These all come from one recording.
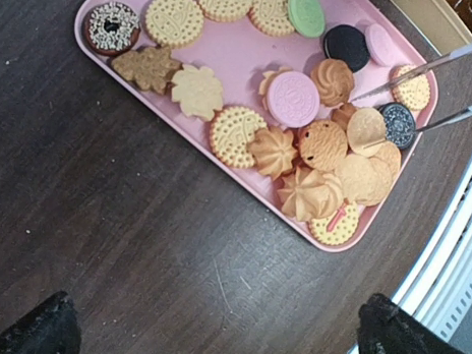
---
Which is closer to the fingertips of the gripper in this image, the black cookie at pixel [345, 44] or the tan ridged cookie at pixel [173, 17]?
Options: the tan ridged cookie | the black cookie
the tan ridged cookie
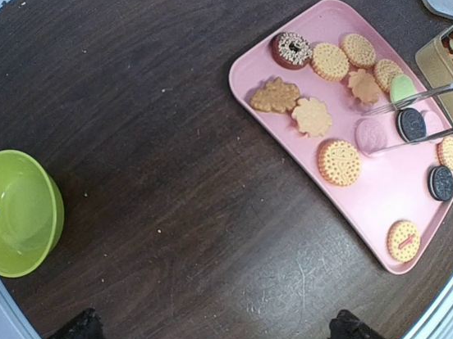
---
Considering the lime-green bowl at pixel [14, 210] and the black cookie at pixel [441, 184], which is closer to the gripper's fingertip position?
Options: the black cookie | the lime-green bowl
the lime-green bowl
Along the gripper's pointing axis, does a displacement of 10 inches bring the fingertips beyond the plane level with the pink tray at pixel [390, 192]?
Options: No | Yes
Yes
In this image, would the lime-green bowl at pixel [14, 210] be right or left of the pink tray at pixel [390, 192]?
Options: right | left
left
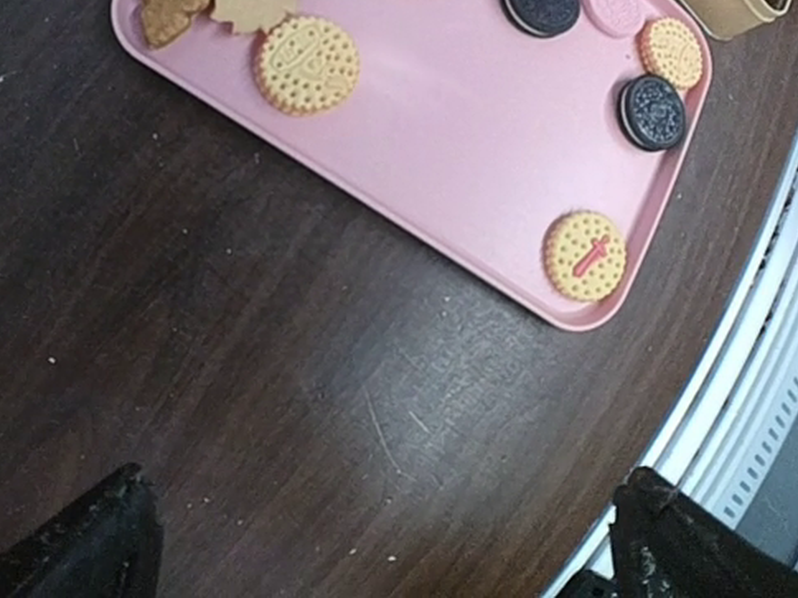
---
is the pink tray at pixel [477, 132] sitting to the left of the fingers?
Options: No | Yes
No
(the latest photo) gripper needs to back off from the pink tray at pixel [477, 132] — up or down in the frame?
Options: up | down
down
